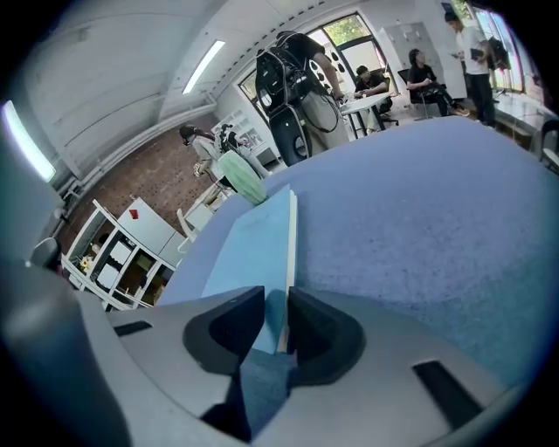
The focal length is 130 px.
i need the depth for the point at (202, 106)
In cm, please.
281.4 centimeters
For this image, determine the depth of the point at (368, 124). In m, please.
1.830 meters
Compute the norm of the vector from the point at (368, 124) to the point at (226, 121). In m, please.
3.663 meters
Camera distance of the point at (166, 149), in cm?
248.3 centimeters
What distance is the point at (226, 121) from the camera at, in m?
3.247 meters
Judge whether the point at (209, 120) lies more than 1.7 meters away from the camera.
yes
